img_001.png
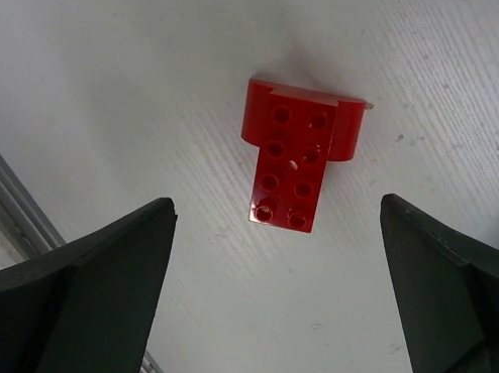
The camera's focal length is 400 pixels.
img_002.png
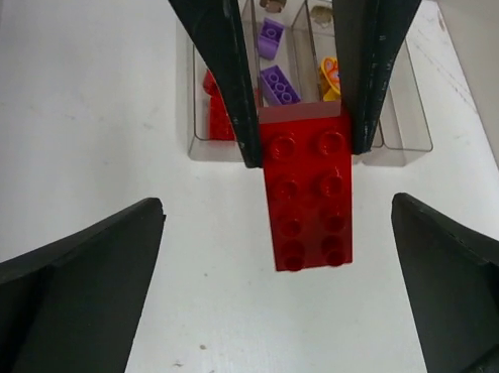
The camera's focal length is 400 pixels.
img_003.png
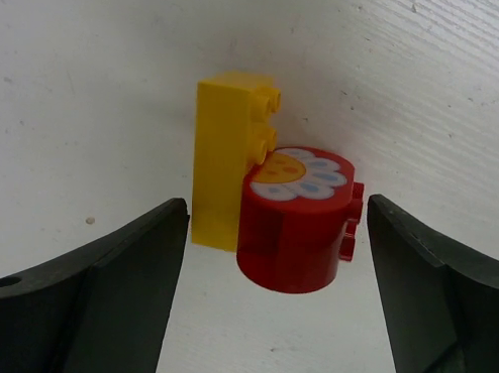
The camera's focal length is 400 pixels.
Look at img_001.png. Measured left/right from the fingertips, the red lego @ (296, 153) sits 0.3 in to the right.
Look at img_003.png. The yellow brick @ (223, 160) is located 1.1 in from the end effector's fingertips.
